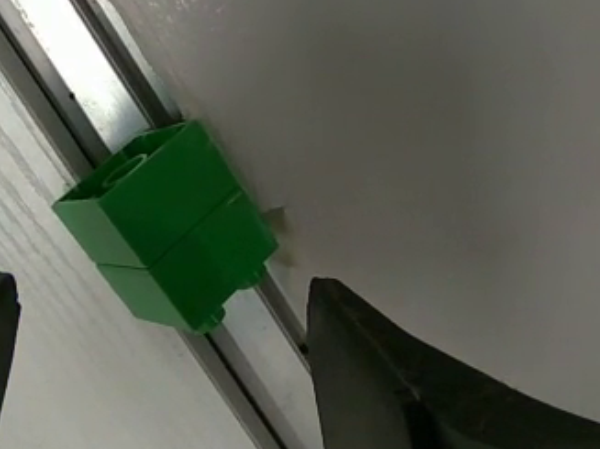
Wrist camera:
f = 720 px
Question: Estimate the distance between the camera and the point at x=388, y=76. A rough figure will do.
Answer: 7 inches.

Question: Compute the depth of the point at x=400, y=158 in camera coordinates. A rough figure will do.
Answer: 7 inches.

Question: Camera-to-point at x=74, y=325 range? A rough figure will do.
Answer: 8 inches.

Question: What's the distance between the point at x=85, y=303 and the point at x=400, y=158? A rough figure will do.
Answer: 4 inches.

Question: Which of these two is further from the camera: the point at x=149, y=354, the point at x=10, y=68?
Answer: The point at x=149, y=354.

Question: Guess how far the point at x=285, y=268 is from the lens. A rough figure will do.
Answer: 7 inches.

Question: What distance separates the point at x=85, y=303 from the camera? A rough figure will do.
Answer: 8 inches.

